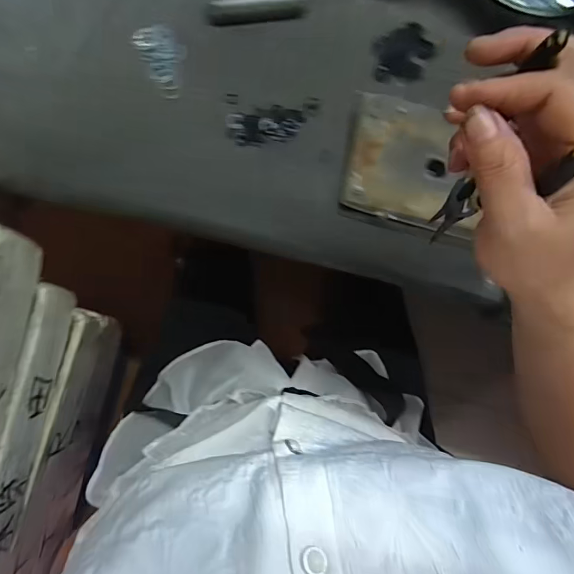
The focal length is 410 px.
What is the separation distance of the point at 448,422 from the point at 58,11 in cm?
68.9

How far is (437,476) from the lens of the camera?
0.23 m

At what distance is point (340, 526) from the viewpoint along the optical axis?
0.21 m

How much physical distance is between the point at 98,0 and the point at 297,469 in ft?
1.52

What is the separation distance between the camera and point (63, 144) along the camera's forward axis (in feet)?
1.20

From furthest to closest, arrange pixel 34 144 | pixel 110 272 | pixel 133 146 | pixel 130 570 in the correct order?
1. pixel 110 272
2. pixel 133 146
3. pixel 34 144
4. pixel 130 570

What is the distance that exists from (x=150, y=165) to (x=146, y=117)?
0.162ft

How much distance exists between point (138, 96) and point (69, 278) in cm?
38.4

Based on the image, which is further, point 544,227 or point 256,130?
point 256,130

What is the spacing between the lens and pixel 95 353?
1.937 ft

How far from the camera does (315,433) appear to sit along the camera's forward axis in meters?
0.28

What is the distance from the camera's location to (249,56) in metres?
0.42

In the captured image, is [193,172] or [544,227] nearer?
[544,227]

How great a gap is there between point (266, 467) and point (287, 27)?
1.367ft

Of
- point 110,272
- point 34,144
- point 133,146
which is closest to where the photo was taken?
point 34,144

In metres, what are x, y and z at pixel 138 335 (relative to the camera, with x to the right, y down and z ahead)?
(-0.273, 0.087, 0.715)

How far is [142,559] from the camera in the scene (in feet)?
0.63

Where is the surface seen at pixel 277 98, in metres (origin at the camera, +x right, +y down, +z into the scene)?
(-0.013, -0.207, 0.438)

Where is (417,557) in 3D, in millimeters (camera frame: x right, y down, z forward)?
(60, 128, 207)

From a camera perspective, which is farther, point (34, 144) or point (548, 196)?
point (34, 144)

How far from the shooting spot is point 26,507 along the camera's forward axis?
0.48 metres

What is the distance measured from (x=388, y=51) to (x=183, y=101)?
218 millimetres

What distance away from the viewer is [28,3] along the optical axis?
1.218ft
